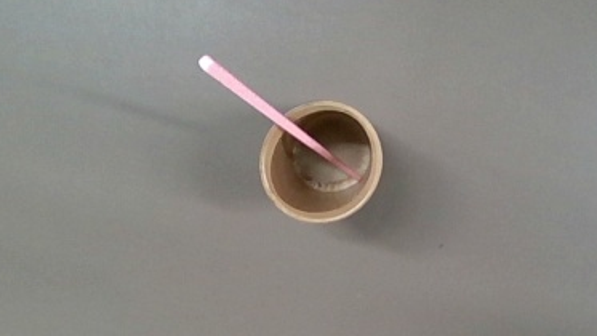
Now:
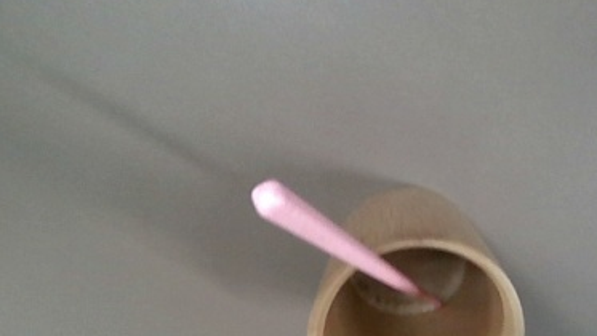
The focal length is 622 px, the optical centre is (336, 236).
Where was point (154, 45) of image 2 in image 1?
[139, 56]
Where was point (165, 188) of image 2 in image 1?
[165, 147]
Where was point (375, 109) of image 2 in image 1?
[287, 62]
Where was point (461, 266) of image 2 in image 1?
[366, 147]
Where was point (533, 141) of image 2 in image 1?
[393, 57]
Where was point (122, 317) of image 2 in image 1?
[156, 244]
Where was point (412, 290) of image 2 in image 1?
[327, 156]
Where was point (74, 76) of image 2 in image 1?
[92, 88]
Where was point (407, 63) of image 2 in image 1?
[300, 28]
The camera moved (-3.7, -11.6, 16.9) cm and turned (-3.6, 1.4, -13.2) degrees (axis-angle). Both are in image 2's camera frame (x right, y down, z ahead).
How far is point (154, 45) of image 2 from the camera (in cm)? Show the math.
Match in image 1: (139, 56)
Lens distortion: small
With the camera's turn undone = (139, 56) rotated by (3.6, -1.4, 13.2) degrees = (170, -32)
Shift in y = -32 − 45 = -77 px
Pixels from centre = -32 − 236 = -268 px
Depth = (focal length × move down − pixels from centre × move ahead) ÷ shift = (622 × (-11.6) − (-268) × 16.9) ÷ (-77) = (-7215.2 − (-4529.2)) ÷ (-77) = -2686 ÷ (-77) = 34.9 cm
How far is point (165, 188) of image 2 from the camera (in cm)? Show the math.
Match in image 1: (165, 147)
Lens distortion: small
With the camera's turn undone = (165, 147) rotated by (3.6, -1.4, 13.2) degrees = (176, 67)
Shift in y = 67 − 188 = -121 px
Pixels from centre = 67 − 236 = -169 px
Depth = (focal length × move down − pixels from centre × move ahead) ÷ shift = (622 × (-11.6) − (-169) × 16.9) ÷ (-121) = (-7215.2 − (-2856.1)) ÷ (-121) = -4359.1 ÷ (-121) = 36.0 cm
